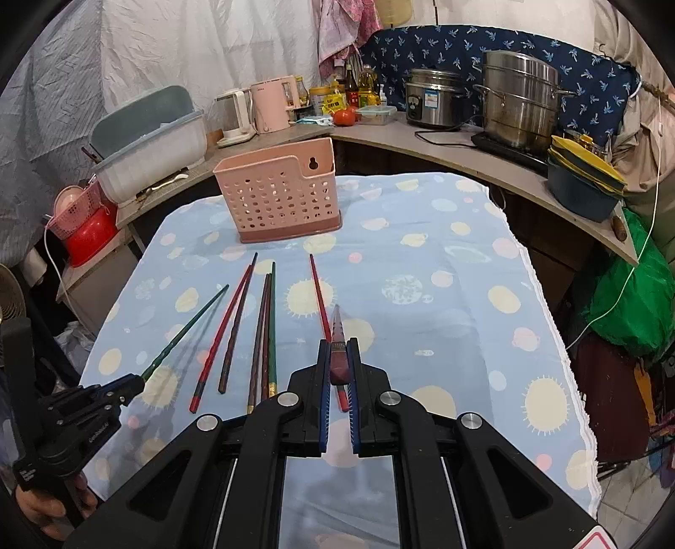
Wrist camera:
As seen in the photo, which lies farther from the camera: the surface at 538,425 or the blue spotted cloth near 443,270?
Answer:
The blue spotted cloth near 443,270
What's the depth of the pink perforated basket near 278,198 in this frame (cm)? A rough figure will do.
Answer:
~39 cm
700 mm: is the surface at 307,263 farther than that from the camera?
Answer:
No
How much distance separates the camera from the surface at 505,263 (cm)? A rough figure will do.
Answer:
~34 cm
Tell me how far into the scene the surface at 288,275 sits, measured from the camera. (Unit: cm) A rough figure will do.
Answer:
~38 cm
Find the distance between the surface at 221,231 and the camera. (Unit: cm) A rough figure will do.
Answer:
~48 cm
